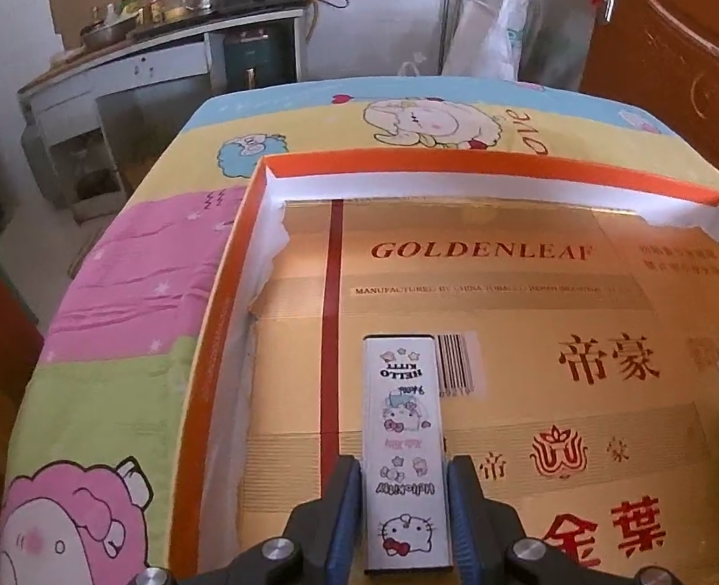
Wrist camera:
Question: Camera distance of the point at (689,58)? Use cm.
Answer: About 50.2 cm.

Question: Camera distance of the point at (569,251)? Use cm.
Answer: About 19.4 cm.

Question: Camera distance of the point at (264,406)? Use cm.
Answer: About 14.1 cm.

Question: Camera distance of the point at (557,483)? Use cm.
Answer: About 11.5 cm.

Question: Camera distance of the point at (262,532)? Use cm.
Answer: About 11.1 cm.

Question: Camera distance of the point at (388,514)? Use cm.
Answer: About 10.3 cm.

